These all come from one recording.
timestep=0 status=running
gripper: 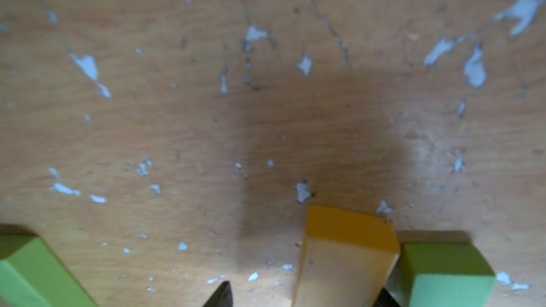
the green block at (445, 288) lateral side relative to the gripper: right
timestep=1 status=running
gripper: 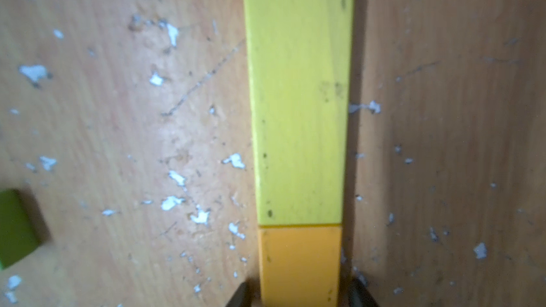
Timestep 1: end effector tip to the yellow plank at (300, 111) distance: 73mm
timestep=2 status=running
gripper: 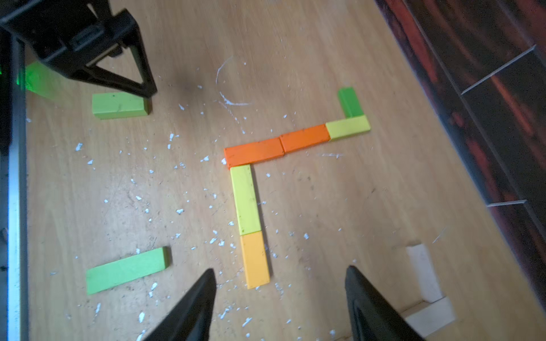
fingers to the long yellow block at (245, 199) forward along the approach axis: 159mm
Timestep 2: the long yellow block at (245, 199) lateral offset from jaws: 44mm left
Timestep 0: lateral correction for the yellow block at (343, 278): right
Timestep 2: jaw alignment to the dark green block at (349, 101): 139mm right / 31mm up
